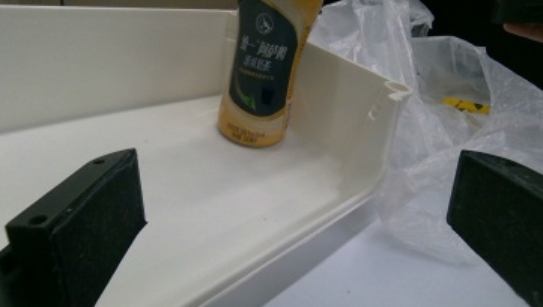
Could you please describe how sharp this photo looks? The photo looks a little soft and grainy, without crisp detail.
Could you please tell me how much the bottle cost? Sorry, the photo can't show its price.
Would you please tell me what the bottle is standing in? A white tray.
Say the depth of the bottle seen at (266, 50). Its depth is about 23.2 centimetres.
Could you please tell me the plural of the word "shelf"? The plural is "shelves".
